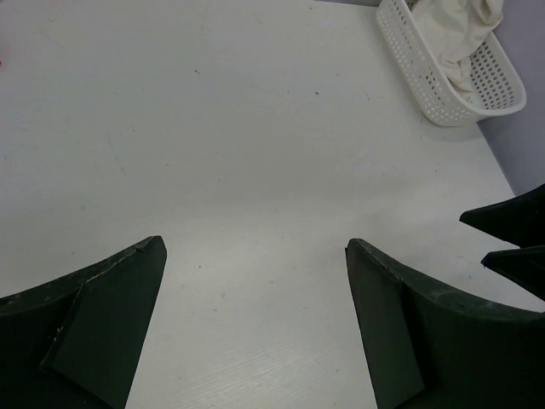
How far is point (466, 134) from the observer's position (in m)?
0.69

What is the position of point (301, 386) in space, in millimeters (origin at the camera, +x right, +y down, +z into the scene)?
(42, 215, 400)

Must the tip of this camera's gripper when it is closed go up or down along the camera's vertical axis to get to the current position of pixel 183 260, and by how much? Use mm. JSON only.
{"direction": "down", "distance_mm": 46}

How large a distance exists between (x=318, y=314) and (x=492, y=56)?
2.236ft

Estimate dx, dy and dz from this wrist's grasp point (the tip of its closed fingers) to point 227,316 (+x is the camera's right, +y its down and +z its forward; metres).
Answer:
(-0.040, 0.113, 0.247)

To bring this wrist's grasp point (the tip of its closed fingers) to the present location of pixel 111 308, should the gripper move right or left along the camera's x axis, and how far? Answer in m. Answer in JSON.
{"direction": "left", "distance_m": 0.042}

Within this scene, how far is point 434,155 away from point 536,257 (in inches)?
14.89

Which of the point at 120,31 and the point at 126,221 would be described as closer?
the point at 126,221

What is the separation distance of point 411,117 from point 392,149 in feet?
0.35

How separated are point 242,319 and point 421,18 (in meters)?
0.74

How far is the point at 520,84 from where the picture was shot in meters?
0.67

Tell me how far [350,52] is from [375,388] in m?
0.66

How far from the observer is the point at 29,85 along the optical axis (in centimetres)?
40.3

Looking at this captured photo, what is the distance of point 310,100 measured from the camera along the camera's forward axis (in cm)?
56.5

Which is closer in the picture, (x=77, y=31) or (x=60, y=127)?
(x=60, y=127)

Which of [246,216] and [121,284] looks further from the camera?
[246,216]

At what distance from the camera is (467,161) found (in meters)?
0.66

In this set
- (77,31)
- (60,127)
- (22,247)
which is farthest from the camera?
(77,31)

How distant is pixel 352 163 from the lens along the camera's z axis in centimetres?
55.1

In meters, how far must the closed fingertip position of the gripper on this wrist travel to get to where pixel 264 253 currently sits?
0.29

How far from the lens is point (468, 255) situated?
57.7 centimetres

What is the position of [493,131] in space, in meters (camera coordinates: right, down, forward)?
(0.516, -0.173, 0.751)

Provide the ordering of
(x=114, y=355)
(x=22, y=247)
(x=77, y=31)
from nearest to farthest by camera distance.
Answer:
(x=114, y=355) < (x=22, y=247) < (x=77, y=31)

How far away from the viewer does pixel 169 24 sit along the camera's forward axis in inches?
20.20

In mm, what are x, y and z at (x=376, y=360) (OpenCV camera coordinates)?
(37, 51, 110)

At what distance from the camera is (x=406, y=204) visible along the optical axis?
0.56m

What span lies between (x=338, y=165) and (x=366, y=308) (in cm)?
43.8
